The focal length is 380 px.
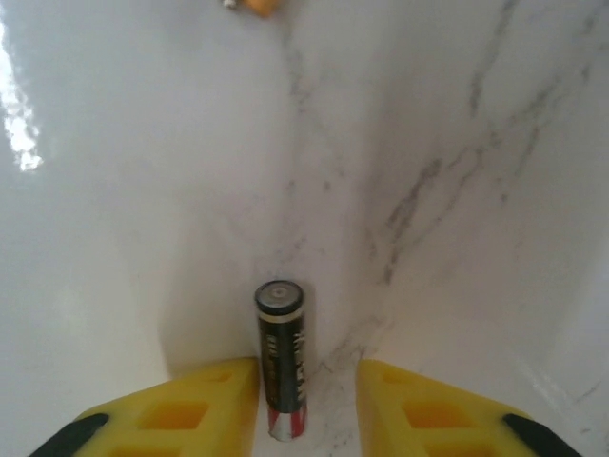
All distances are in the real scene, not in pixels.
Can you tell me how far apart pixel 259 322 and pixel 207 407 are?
0.018 metres

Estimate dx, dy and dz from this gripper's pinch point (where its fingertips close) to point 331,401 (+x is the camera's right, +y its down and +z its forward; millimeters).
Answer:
(7, 10, 8)

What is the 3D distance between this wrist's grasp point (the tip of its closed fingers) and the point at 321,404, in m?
0.014

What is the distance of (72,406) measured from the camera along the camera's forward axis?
0.279ft

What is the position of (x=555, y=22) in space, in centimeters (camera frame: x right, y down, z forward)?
(4.3, -3.6, 6.3)

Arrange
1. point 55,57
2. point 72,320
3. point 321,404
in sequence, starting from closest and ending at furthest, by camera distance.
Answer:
point 55,57
point 72,320
point 321,404

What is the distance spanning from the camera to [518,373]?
111 mm

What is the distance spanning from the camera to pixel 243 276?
0.251 ft

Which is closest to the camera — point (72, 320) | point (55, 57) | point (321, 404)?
point (55, 57)

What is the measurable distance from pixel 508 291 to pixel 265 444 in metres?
0.078

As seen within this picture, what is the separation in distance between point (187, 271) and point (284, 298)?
20mm

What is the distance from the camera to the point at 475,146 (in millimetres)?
72

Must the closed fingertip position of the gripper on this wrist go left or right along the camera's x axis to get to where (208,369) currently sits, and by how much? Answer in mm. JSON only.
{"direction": "left", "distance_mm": 21}

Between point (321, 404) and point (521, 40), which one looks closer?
point (521, 40)

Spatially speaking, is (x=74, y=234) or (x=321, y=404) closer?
(x=74, y=234)

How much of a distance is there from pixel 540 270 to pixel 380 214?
4.7cm

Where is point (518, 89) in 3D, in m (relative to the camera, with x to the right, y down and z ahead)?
(0.039, -0.026, 0.068)

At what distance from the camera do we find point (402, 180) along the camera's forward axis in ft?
0.238

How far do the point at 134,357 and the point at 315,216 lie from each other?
5.1cm

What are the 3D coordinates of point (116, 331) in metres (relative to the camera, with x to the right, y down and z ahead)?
(-0.039, 0.021, 0.077)

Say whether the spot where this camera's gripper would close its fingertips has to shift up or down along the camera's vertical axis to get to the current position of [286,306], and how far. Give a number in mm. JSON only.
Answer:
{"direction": "up", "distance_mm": 21}

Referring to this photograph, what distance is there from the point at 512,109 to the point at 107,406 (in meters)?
0.091

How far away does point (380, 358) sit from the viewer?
0.316 feet

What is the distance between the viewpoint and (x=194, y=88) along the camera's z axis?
0.190 feet

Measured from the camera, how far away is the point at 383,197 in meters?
0.074

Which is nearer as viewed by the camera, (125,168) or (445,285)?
(125,168)

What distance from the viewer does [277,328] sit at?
0.243 ft
